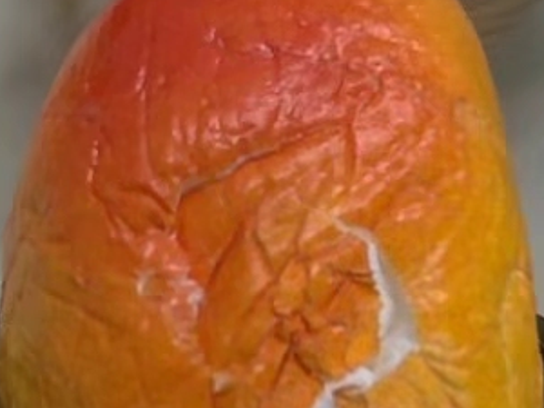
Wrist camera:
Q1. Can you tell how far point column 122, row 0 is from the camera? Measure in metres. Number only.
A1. 0.073

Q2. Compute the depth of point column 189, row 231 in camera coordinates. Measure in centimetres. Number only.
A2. 6.0

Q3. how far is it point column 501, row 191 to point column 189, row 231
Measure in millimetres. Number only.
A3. 29

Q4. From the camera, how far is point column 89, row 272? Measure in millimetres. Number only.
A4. 60

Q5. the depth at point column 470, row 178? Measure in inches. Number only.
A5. 2.7

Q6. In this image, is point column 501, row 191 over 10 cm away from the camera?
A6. nope

